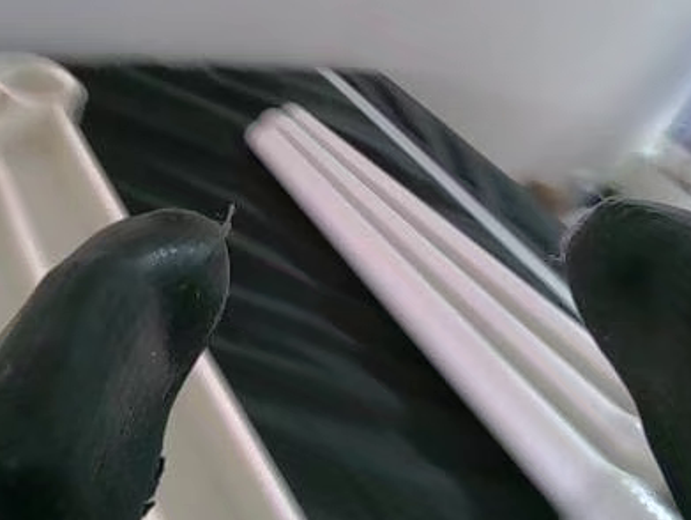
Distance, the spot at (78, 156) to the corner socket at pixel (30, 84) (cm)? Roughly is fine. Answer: 9 centimetres
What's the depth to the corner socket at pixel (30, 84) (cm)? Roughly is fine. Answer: 48 centimetres
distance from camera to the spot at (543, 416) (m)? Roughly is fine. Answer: 0.44 metres
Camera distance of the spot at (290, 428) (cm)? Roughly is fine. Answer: 39 centimetres
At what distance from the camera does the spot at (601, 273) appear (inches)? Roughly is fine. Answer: 4 inches
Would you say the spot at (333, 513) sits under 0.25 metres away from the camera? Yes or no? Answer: no
